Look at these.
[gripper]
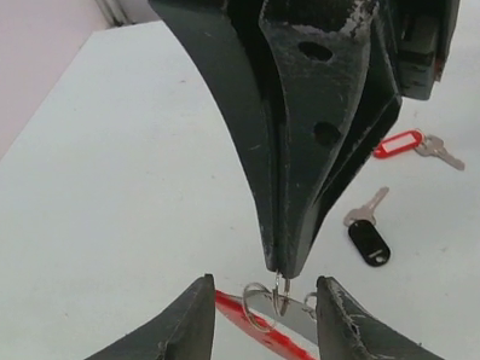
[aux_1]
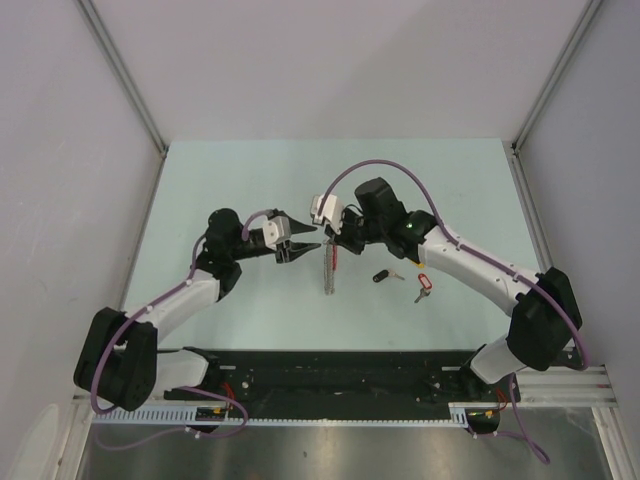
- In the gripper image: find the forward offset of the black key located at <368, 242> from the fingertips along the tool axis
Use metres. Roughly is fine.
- about 0.16 m
